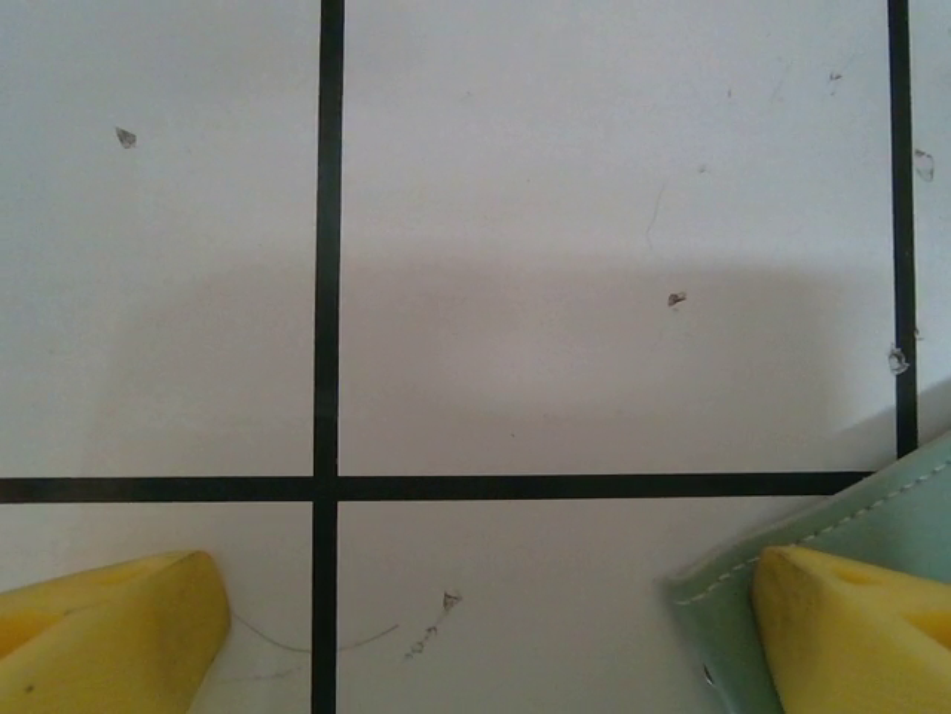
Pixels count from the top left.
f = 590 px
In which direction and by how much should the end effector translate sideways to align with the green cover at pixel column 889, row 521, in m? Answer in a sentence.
To be in line with the green cover at pixel column 889, row 521, the fingertips should slide 0.065 m to the right.
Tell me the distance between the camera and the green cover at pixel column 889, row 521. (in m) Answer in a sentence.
The estimated depth of the green cover at pixel column 889, row 521 from the camera is 0.093 m.
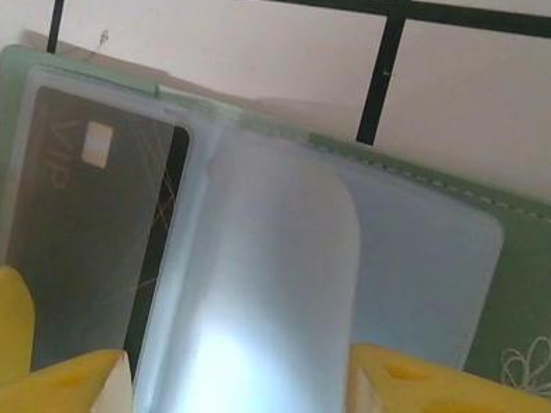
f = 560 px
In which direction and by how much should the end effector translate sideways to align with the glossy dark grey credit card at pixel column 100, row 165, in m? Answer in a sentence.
To be in line with the glossy dark grey credit card at pixel column 100, row 165, the fingertips should slide 0.034 m to the left.
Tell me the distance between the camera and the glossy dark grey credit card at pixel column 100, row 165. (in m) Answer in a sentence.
The estimated depth of the glossy dark grey credit card at pixel column 100, row 165 from the camera is 0.146 m.
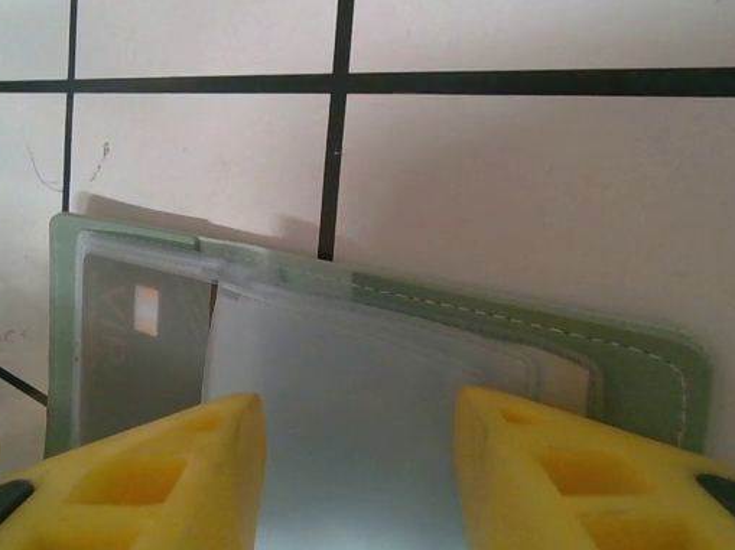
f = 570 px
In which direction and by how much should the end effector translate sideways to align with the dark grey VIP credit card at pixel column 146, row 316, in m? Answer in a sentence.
To be in line with the dark grey VIP credit card at pixel column 146, row 316, the fingertips should slide 0.052 m to the left.
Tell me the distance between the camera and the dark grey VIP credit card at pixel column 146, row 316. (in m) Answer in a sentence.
The estimated depth of the dark grey VIP credit card at pixel column 146, row 316 from the camera is 0.143 m.
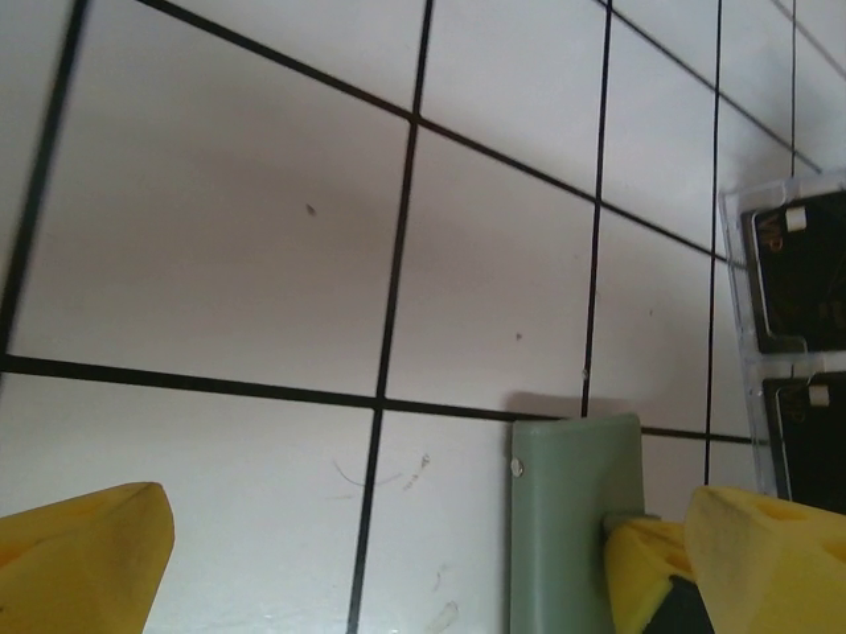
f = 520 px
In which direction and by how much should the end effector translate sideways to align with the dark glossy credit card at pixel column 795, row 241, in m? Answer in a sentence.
To be in line with the dark glossy credit card at pixel column 795, row 241, the fingertips should slide 0.205 m to the right.
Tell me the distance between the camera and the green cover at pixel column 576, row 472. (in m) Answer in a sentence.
The estimated depth of the green cover at pixel column 576, row 472 from the camera is 0.198 m.
